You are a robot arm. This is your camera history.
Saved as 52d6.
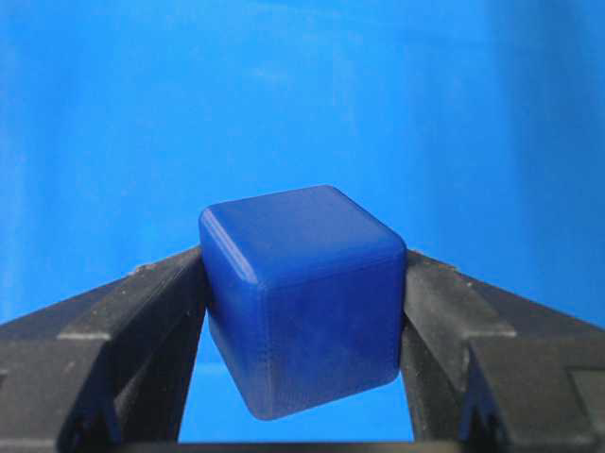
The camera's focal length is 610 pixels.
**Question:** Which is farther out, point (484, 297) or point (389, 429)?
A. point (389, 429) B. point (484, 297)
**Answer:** A.

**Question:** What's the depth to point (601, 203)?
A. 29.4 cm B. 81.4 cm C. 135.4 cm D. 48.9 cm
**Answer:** D.

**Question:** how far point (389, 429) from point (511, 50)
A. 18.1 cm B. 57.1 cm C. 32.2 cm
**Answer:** C.

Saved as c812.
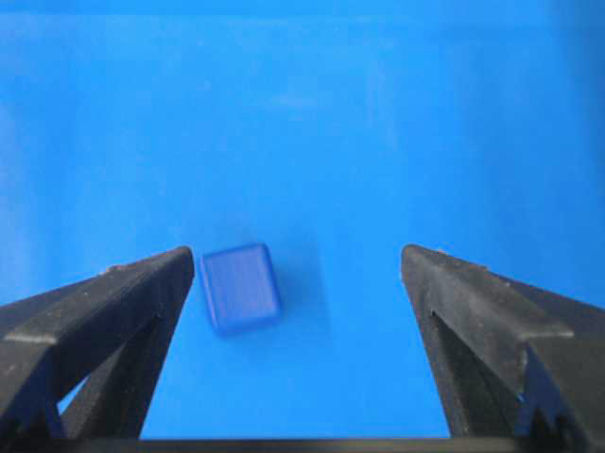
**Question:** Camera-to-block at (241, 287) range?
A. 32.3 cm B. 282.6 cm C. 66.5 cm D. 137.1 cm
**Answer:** A.

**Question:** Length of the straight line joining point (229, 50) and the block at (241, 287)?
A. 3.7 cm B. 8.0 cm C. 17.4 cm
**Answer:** C.

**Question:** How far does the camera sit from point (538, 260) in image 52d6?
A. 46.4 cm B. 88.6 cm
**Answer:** A.

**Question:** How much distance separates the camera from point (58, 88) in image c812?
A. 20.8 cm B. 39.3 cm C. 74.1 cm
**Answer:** B.

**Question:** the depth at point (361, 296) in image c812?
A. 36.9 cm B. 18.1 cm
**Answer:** A.

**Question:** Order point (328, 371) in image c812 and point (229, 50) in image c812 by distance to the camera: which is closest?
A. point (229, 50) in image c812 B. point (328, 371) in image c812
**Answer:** B.

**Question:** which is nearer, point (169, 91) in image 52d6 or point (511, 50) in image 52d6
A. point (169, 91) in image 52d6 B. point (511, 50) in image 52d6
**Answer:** A.

